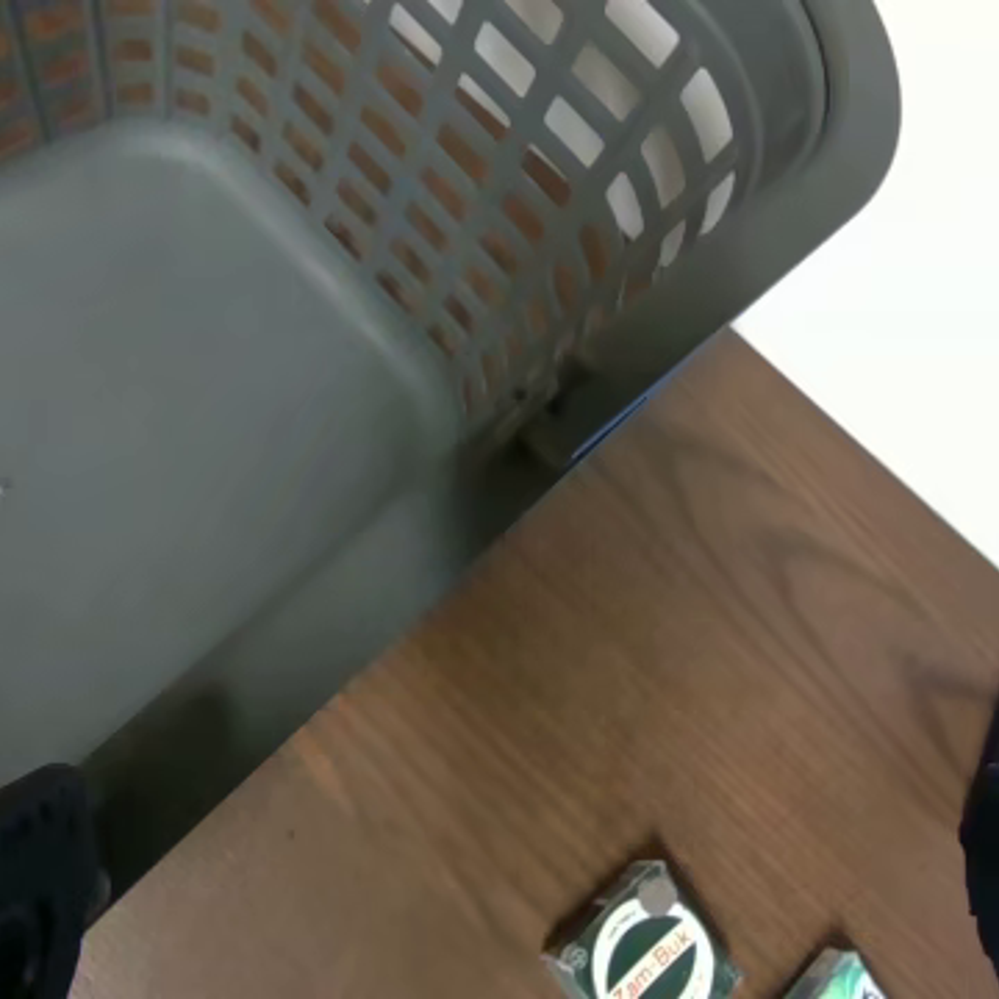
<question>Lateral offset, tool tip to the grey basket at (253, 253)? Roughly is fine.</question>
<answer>left by 12 centimeters</answer>
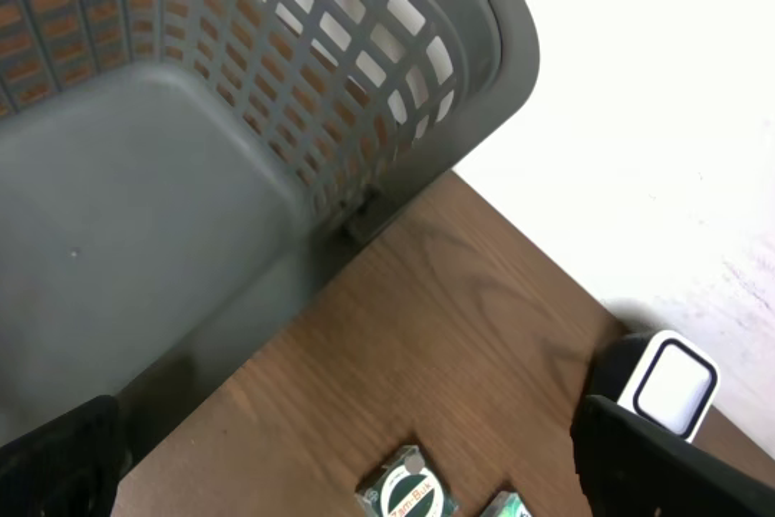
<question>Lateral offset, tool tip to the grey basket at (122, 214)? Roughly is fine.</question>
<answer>left by 18 centimeters</answer>
